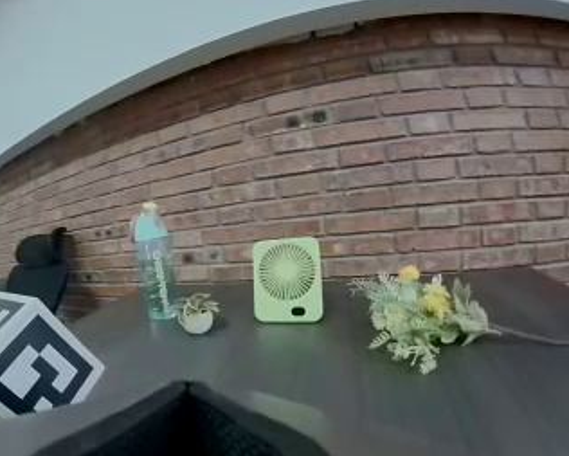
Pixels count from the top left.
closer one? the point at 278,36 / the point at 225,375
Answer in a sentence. The point at 225,375 is nearer the lens.
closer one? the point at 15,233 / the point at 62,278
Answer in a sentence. The point at 62,278 is nearer the lens.
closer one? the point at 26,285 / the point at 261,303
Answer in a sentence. The point at 261,303 is nearer the lens.
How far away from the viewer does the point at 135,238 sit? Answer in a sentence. It's roughly 544 mm from the lens.
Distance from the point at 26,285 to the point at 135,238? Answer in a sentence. They're about 768 mm apart.
